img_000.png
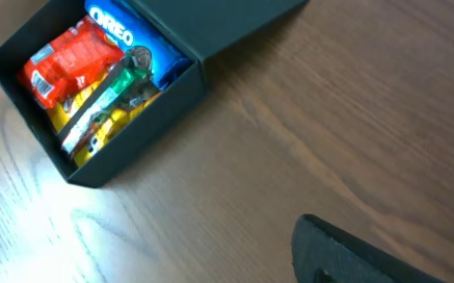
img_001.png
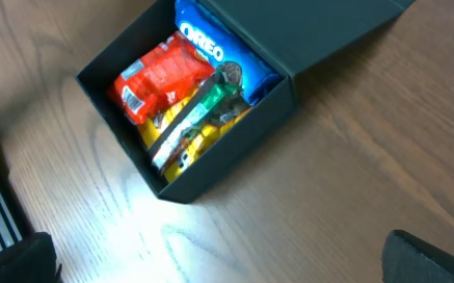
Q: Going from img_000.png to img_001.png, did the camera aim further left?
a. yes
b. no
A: a. yes
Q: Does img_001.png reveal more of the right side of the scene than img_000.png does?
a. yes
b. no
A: b. no
